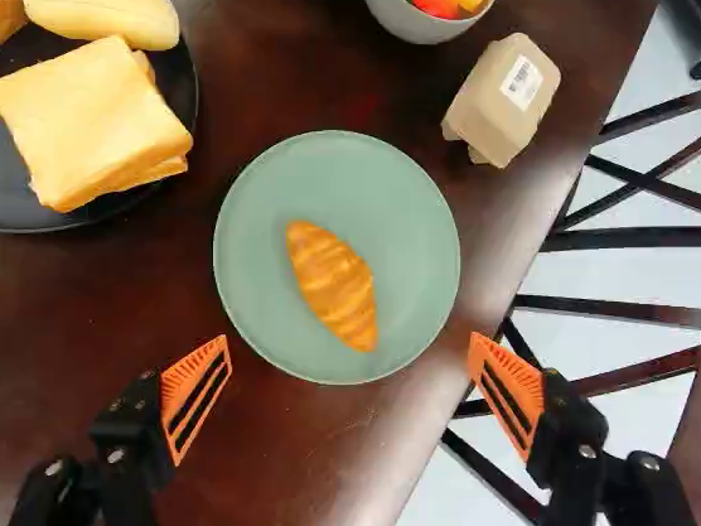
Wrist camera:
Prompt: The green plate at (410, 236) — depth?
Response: About 33.3 centimeters from the camera.

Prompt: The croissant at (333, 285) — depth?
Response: About 26.9 centimeters from the camera.

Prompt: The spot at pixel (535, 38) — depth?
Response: About 43.4 centimeters from the camera.

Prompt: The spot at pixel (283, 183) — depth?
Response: About 29.5 centimeters from the camera.

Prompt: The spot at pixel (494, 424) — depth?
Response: About 120.2 centimeters from the camera.

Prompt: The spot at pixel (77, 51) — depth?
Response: About 22.4 centimeters from the camera.

